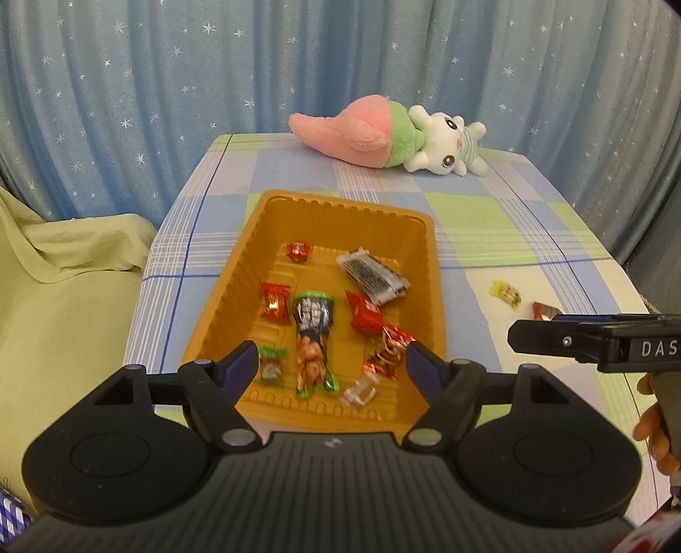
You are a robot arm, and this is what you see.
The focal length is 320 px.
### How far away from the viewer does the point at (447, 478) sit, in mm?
47 mm

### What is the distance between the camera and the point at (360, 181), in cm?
54.1 cm

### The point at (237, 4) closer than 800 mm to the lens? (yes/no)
yes

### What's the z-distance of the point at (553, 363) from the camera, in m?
0.309 m

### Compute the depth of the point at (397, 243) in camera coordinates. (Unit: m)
0.400 m

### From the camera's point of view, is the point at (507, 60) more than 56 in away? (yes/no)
no

